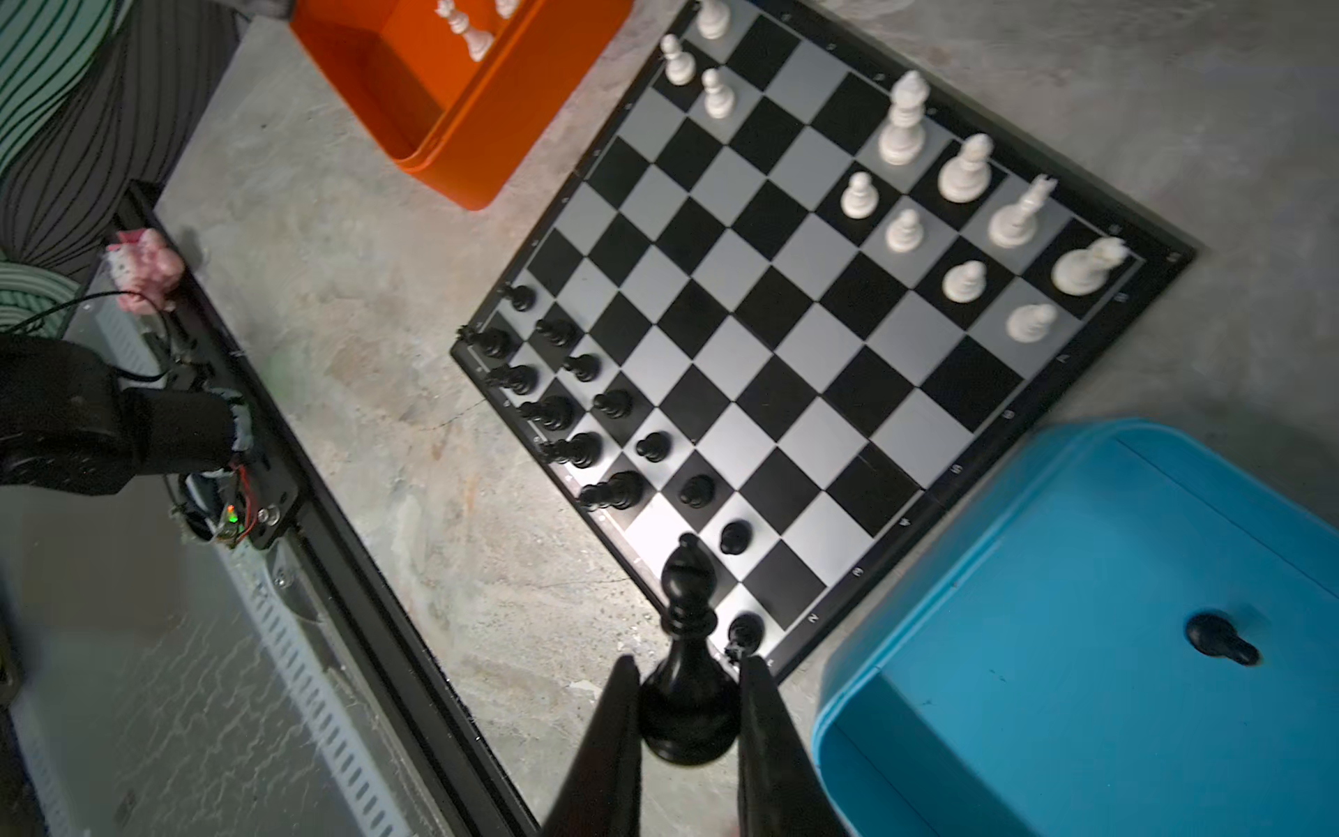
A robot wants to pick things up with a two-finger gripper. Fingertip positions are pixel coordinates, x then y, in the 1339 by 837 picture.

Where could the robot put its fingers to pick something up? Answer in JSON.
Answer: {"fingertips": [[548, 352], [568, 314]]}

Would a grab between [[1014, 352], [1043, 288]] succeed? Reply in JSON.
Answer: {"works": true}

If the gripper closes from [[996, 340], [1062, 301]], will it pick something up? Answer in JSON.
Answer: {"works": true}

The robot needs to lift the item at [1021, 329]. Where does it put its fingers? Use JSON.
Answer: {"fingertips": [[1001, 306], [1058, 347]]}

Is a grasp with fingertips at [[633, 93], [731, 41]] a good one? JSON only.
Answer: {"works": true}

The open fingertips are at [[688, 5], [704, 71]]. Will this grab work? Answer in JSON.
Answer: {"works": false, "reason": "slips"}

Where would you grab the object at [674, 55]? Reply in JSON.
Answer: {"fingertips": [[651, 75], [709, 62]]}

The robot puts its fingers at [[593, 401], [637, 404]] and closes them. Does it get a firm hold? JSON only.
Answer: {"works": true}

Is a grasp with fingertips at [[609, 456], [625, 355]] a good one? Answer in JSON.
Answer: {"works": false, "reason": "blocked"}

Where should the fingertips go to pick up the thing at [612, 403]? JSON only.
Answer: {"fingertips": [[600, 382], [626, 433]]}

